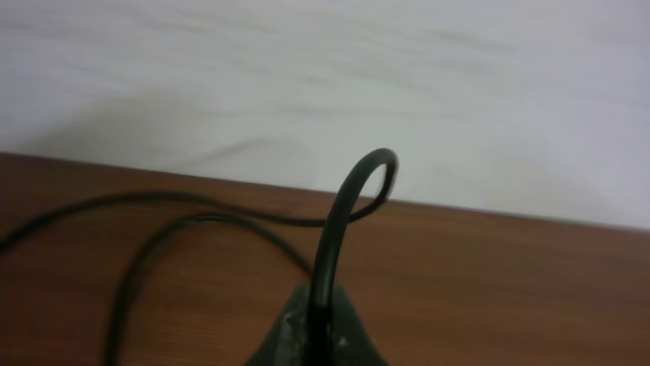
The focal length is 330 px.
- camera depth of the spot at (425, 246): 27.3 cm
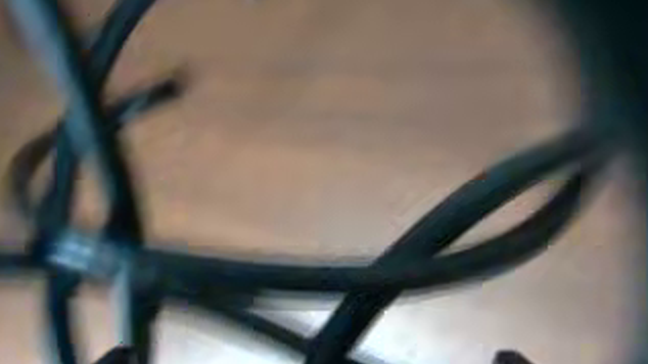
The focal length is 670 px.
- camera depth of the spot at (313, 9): 33.5 cm
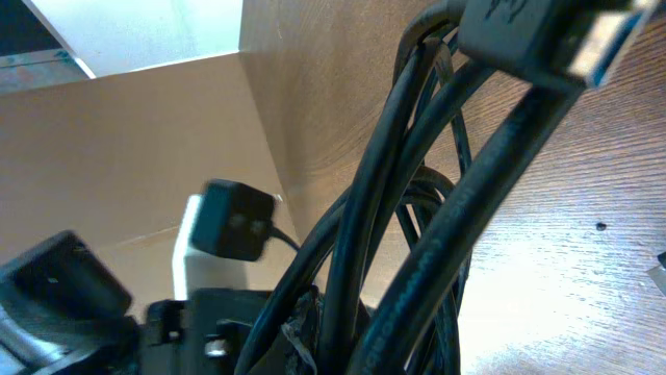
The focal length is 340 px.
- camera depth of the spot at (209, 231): 18.9 cm
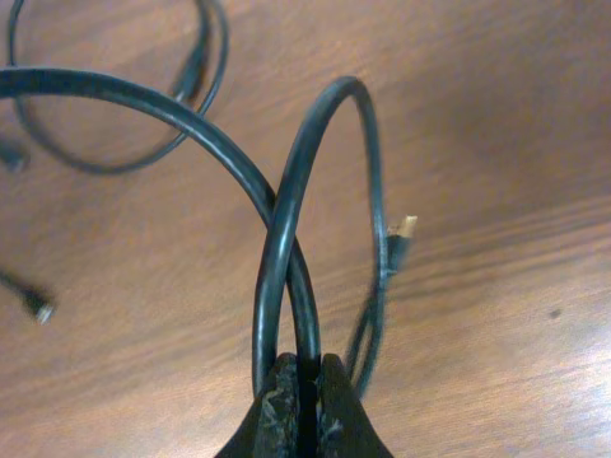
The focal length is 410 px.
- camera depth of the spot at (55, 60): 38.7 cm
